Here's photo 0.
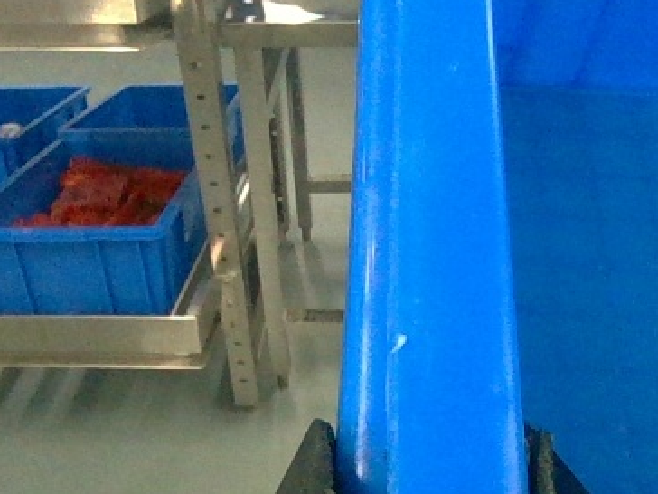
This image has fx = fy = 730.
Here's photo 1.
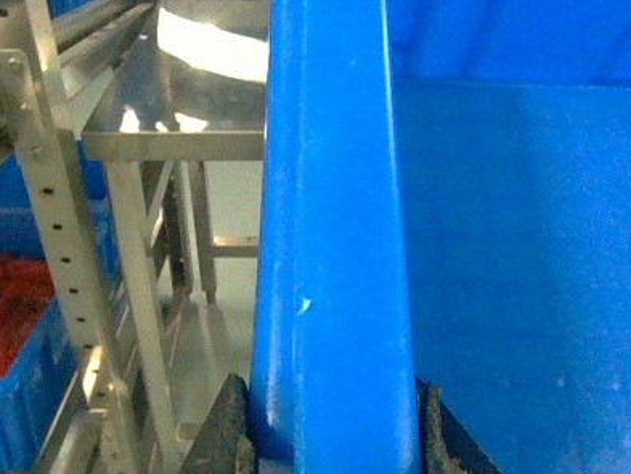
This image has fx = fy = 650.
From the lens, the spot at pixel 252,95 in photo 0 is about 46.7 inches away.
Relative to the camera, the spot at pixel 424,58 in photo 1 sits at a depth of 11.9 inches.
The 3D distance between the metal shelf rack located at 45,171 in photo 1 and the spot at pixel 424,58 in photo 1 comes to 20.2 inches.
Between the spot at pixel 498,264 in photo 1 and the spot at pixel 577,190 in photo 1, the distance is 2.2 inches.
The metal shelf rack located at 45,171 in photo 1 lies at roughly 27.0 inches from the camera.
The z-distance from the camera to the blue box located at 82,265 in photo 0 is 45.1 inches.
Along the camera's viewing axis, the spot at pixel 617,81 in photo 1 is 12.5 inches out.
